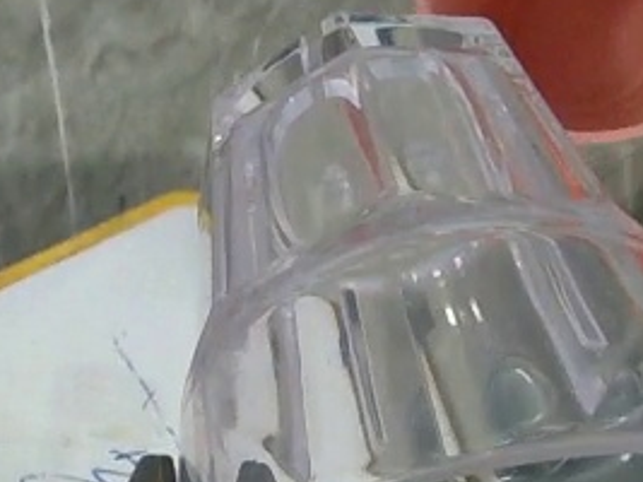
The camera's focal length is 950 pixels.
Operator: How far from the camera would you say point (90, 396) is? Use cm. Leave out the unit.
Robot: 34.4
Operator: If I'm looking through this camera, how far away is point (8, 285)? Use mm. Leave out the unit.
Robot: 344
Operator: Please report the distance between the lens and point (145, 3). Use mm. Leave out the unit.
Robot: 405
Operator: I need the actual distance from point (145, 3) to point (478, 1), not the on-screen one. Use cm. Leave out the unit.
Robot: 15.1
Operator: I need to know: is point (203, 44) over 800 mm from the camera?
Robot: no
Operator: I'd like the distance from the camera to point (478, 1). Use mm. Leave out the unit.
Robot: 323
